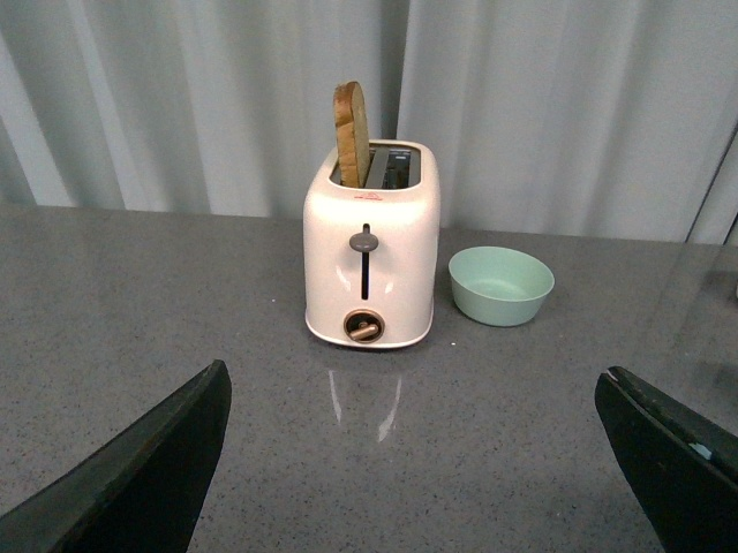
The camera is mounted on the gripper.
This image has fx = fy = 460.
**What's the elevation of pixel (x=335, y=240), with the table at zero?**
It's 5.2 inches up.

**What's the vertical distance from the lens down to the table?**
The camera is at 12.2 inches.

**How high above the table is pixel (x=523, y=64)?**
It's 9.7 inches up.

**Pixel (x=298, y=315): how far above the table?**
It's 0.0 inches up.

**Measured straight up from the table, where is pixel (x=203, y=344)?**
It's 0.0 inches up.

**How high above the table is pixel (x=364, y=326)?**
It's 1.9 inches up.

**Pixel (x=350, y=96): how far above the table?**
Its height is 9.3 inches.

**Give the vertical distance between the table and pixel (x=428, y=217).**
It's 6.0 inches up.

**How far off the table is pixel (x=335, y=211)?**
Its height is 6.1 inches.

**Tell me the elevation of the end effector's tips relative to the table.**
I'd estimate 9.4 inches.

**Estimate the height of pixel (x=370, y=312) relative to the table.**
It's 2.5 inches up.

